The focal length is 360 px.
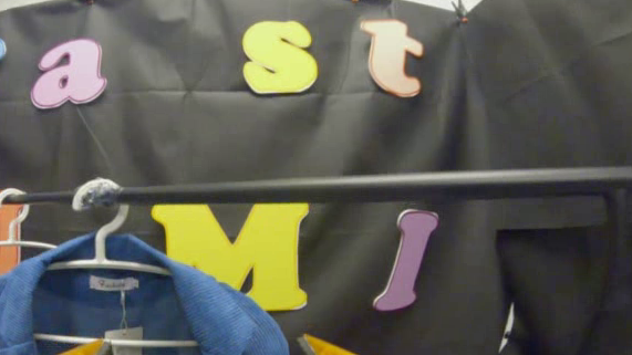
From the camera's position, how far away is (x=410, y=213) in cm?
93.1

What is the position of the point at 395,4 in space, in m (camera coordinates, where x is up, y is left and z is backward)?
(0.676, -0.330, -1.098)

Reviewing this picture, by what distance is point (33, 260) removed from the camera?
0.24 meters

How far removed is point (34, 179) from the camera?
2.088 ft

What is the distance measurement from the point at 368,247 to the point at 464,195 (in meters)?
0.69

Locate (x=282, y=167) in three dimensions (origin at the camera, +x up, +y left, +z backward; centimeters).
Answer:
(2.7, 7.8, -84.0)

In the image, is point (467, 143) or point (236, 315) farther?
point (467, 143)

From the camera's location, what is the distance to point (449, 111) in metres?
1.04

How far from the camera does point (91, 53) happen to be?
2.370ft

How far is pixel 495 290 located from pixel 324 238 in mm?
640

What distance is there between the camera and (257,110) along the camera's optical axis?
0.85 m

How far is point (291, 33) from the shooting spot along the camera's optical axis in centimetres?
92.6

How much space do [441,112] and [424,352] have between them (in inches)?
30.83

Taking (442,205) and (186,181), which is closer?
(186,181)

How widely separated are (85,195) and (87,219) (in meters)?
0.48

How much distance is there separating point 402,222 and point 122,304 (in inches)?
29.48

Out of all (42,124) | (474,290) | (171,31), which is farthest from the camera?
(474,290)

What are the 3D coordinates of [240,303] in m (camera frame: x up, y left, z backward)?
(-0.141, 0.069, -0.324)

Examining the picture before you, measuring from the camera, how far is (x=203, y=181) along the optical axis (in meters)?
0.77

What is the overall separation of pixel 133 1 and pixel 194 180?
0.62 m

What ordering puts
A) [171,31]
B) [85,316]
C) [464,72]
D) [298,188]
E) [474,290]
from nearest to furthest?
[298,188] < [85,316] < [171,31] < [474,290] < [464,72]

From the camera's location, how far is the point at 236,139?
0.81 meters
